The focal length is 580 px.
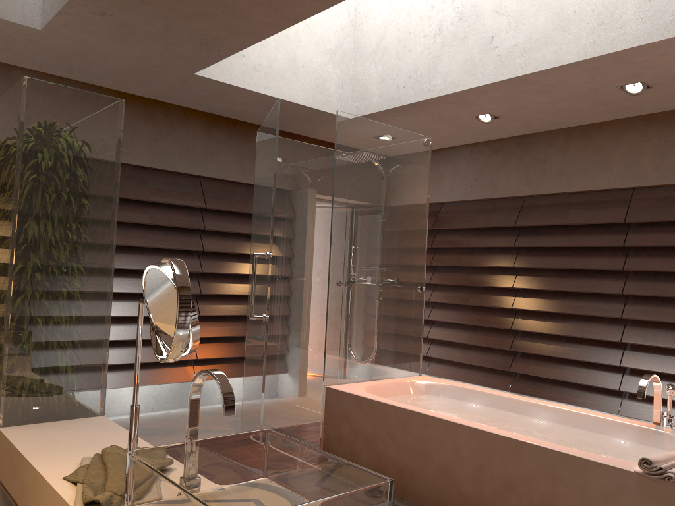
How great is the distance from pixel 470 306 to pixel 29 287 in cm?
449

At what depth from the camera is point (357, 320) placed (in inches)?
147

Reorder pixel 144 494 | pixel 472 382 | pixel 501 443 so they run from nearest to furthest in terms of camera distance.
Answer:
pixel 144 494
pixel 501 443
pixel 472 382

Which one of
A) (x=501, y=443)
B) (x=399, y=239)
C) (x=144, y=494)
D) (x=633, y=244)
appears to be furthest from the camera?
(x=633, y=244)

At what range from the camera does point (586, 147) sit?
4979 mm

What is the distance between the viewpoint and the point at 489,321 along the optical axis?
5.54m

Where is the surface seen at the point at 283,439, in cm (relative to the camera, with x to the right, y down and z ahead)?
(-12, 42, 132)

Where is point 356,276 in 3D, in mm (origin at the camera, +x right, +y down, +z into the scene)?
(124, 150, 3737)

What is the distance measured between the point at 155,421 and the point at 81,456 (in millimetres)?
2854

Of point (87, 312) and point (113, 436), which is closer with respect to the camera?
point (113, 436)

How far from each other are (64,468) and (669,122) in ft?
15.3

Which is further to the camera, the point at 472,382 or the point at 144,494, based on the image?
the point at 472,382

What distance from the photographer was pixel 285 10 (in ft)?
9.67

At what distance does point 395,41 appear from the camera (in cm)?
458

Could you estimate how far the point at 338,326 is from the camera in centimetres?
364

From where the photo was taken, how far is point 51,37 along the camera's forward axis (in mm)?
3470

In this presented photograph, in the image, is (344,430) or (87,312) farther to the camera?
(344,430)

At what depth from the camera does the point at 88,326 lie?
2151 millimetres

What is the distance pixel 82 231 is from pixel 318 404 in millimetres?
2954

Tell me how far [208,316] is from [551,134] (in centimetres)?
348

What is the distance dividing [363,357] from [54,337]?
2.10 m

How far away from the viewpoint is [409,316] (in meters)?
4.06

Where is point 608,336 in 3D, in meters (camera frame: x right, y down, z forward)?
(2.17, 0.67, 4.68)
